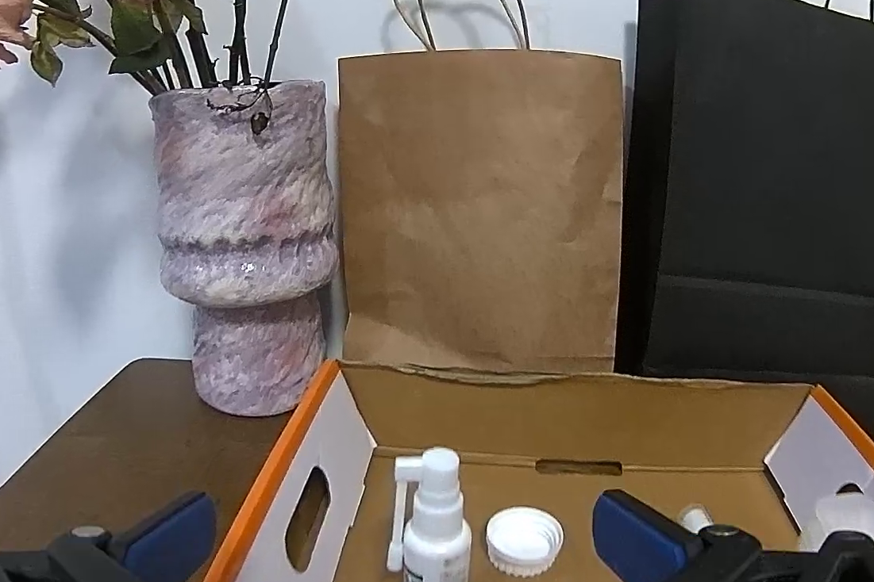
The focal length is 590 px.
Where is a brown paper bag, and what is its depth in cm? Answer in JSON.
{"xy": [477, 217], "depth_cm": 40.5}
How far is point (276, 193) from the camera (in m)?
0.369
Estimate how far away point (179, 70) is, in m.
0.344
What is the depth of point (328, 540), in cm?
29.2
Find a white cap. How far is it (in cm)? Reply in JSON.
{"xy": [525, 542], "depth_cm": 29.9}
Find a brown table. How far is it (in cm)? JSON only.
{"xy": [92, 447], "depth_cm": 39.6}
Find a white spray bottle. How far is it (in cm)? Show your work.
Location: (437, 562)
Opposite edges: (391, 540), (471, 546)
Size in pixels = √((471 − 391)² + (546 − 540)²) = 80 px
Real size ≈ 3.4 cm
Distance from the camera = focal length × real size ÷ size in pixels = 590 × 3.4 ÷ 80 = 25.1 cm
